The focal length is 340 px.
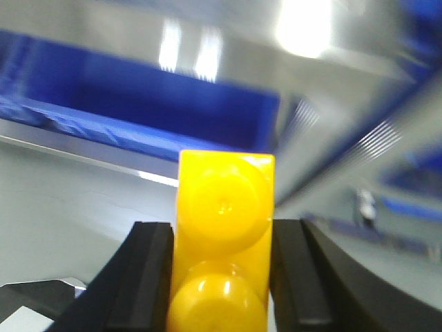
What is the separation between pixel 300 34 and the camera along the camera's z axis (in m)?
0.22

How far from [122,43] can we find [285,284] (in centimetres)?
21.7

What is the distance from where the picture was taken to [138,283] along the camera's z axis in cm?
8.6

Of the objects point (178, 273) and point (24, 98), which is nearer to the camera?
point (178, 273)

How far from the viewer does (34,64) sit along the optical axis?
61.5 cm

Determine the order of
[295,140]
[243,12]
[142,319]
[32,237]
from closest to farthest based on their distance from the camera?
1. [142,319]
2. [243,12]
3. [295,140]
4. [32,237]

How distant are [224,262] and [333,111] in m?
0.20

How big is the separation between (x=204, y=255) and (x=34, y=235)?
44.09 inches

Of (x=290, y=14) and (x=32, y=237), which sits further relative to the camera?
(x=32, y=237)

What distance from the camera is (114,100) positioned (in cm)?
75.8

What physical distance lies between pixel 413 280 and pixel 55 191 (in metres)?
1.11

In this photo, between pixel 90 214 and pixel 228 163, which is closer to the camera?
pixel 228 163

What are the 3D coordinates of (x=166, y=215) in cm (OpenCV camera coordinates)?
(-17.2, 18.4, 107.2)

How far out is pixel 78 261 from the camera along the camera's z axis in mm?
1026

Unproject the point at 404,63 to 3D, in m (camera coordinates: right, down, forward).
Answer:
(0.121, -0.061, 0.229)

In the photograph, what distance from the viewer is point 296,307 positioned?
82 millimetres

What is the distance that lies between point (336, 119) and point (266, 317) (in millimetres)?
204

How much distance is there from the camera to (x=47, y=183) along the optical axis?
3.543 feet

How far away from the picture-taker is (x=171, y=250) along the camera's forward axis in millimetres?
106

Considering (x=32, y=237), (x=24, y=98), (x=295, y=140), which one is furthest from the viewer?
(x=32, y=237)

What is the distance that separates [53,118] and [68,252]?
1.854 ft

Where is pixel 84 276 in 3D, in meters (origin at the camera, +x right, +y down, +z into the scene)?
(-0.396, 0.345, 1.002)

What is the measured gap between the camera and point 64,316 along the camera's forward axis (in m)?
0.07
